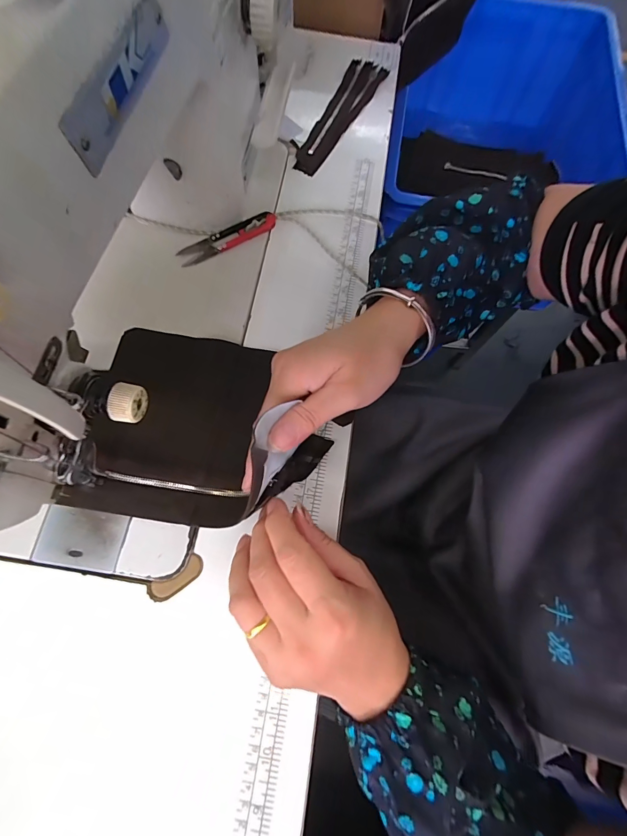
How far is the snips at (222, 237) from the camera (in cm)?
37.7
